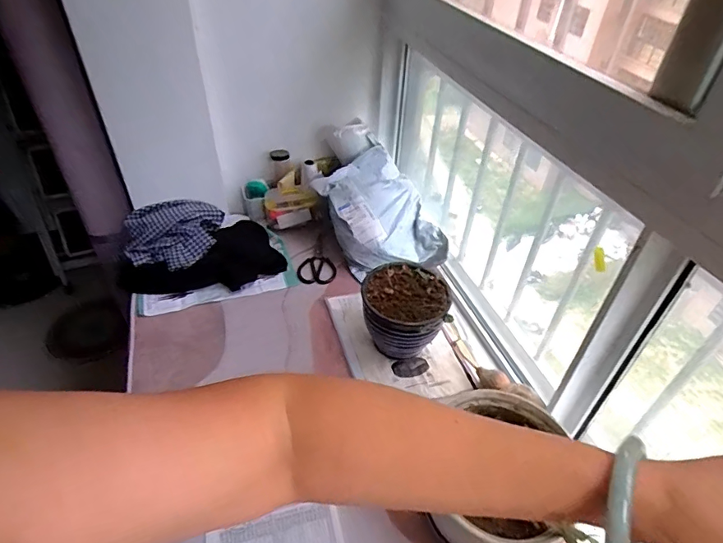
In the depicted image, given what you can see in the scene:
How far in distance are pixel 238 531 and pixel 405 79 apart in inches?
44.07

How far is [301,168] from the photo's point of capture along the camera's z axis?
129.7 cm

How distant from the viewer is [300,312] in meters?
1.12

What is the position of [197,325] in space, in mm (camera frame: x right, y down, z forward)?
(-390, 128, 1086)

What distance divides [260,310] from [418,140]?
672mm

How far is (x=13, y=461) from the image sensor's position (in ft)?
0.62

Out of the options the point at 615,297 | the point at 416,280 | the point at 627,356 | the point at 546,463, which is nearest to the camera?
the point at 546,463

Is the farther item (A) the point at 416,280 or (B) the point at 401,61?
(B) the point at 401,61

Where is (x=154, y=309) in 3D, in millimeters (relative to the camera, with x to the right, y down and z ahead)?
(-499, 92, 1099)

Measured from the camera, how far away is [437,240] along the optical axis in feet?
3.86

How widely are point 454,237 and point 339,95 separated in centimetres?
51.9

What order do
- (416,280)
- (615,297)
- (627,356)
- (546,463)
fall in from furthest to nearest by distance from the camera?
(416,280) → (627,356) → (615,297) → (546,463)

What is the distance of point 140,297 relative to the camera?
3.627ft

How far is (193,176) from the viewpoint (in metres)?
1.27

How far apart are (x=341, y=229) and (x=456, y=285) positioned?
33.1cm

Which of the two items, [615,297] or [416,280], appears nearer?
[615,297]

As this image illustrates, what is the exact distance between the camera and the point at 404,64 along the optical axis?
122.1 cm

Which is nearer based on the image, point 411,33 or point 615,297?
point 615,297

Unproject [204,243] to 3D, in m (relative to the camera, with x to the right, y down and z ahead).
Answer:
(-0.404, -0.071, 1.179)

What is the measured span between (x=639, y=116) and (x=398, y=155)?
620 mm

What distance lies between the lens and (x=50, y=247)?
72.93 inches

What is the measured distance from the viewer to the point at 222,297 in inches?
43.92

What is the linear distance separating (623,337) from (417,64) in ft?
2.94
